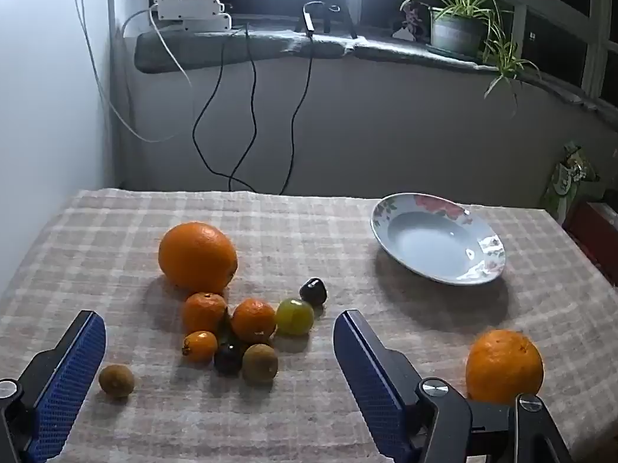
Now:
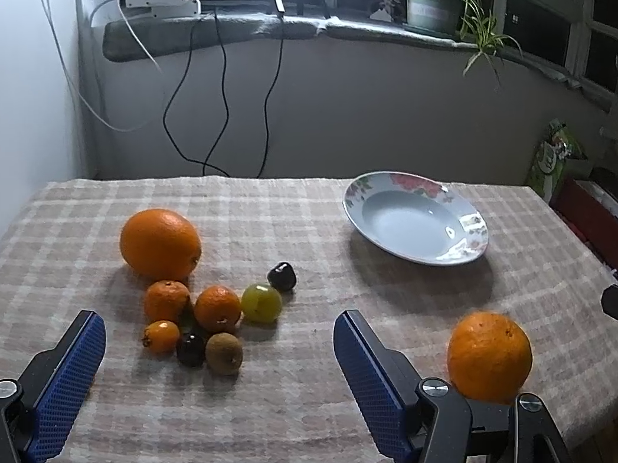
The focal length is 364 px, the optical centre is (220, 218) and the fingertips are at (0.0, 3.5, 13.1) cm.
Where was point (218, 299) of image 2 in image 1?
[256, 312]
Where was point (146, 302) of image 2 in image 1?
[184, 312]
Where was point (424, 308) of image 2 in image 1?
[444, 325]
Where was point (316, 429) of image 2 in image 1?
[345, 435]
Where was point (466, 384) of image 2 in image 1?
[482, 396]
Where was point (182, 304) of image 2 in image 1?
[220, 316]
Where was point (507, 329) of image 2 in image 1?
[521, 345]
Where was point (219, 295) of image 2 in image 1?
[256, 308]
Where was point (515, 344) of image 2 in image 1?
[529, 360]
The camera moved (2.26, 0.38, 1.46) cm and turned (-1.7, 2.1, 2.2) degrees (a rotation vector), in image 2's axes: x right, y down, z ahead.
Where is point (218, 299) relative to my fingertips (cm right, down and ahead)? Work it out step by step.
Same point in image 1: (256, 312)
Lens distortion: small
Corrected for the turn = (256, 312) rotated by (1.7, -2.1, -2.2) degrees = (246, 299)
Disparity in x = 246 - 218 = 28 px
Pixels from centre = 246 - 220 = 26 px
Depth = (focal length · move right - pixels from centre · move ahead) / disparity = (364 · 2.26 - 26 · 1.46) / 28 = (822.64 - 37.96) / 28 = 784.68 / 28 = 28.0 cm
Right of the camera ≈ -0.1 cm
Down from the camera ≈ 6.4 cm
Offset = (right, down, depth) - fingertips = (-0.1, 6.4, 28.0) - (0.0, 3.5, 13.1) = (-0.1, 2.9, 14.9) cm
If I closed now, would that point be between the fingertips? no
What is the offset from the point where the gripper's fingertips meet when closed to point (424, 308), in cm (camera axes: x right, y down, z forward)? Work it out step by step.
Same point in image 1: (444, 325)
Lens distortion: too large to triangulate
Estimated depth ≈ 29.3 cm
Right of the camera ≈ 19.1 cm
Down from the camera ≈ 8.4 cm
Offset = (right, down, depth) - fingertips = (19.1, 8.4, 29.3) - (0.0, 3.5, 13.1) = (19.1, 4.9, 16.2) cm
If I closed now, would that point be between the fingertips? no
